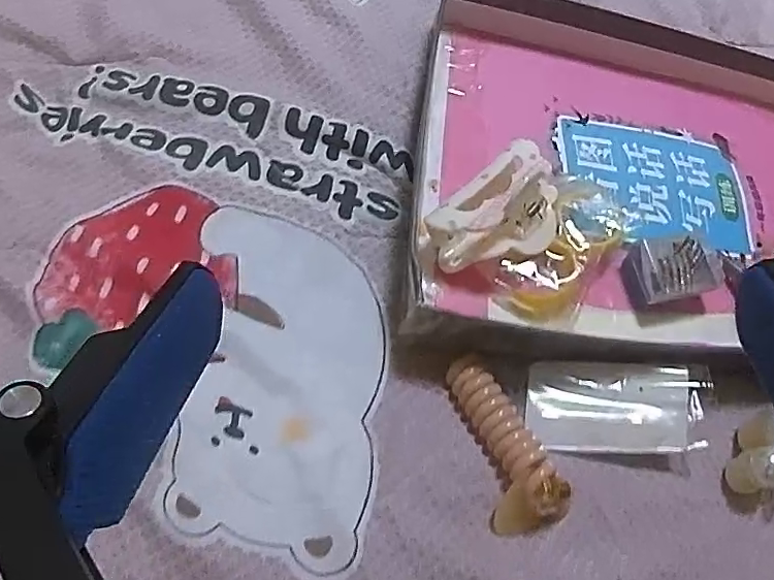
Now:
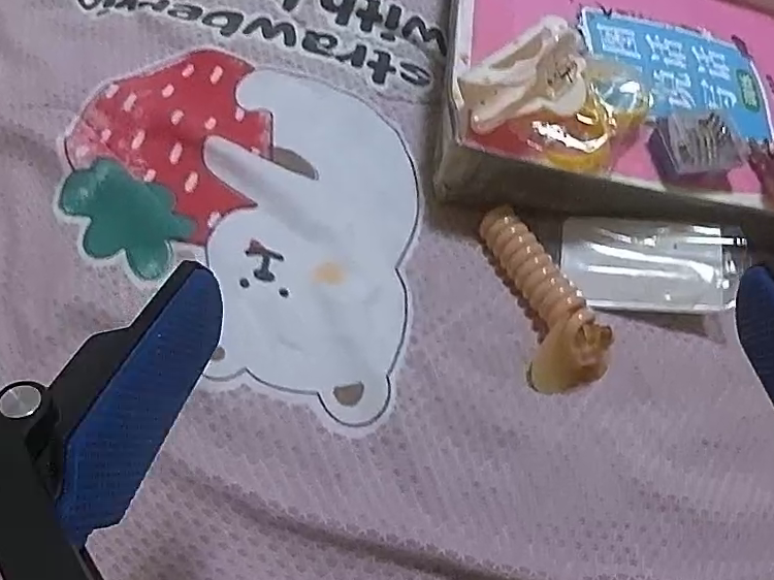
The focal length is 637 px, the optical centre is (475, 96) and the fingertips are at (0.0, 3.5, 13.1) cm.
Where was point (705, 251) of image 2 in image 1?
[671, 393]
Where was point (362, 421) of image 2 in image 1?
[332, 571]
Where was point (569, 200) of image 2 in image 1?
[536, 348]
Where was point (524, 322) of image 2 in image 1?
[488, 471]
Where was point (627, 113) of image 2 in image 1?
[599, 245]
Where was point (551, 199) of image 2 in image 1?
[518, 347]
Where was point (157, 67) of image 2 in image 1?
[121, 205]
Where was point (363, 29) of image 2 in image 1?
[329, 157]
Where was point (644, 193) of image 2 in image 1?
[611, 342]
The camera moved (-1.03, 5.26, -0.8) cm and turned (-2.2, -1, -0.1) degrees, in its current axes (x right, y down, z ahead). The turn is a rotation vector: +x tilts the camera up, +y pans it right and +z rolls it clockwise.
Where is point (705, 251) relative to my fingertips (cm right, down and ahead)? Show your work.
Same point in image 1: (671, 393)
Lens distortion: too large to triangulate
Depth by eye ~ 25.5 cm
Right of the camera ~ 9.9 cm
Down from the camera ~ 6.6 cm
From the fingertips = (right, down, depth) - fingertips = (9.9, 6.6, 25.5) - (0.0, 3.5, 13.1) = (9.9, 3.1, 12.4) cm
Between the fingers? no
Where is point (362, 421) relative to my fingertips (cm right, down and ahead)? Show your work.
Same point in image 1: (332, 571)
Lens distortion: too large to triangulate
Depth by eye ~ 18.8 cm
Right of the camera ~ -3.7 cm
Down from the camera ~ 10.7 cm
From the fingertips = (right, down, depth) - fingertips = (-3.7, 10.7, 18.8) - (0.0, 3.5, 13.1) = (-3.7, 7.2, 5.7) cm
Between the fingers? no
